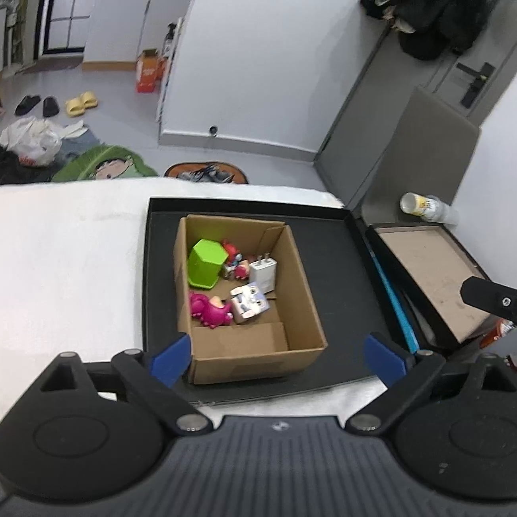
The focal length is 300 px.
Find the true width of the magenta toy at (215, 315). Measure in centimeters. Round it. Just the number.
4
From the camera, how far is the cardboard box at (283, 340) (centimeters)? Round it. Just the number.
42
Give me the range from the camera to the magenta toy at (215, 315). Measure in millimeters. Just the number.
386
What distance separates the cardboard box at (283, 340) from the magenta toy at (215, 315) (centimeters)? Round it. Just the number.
11
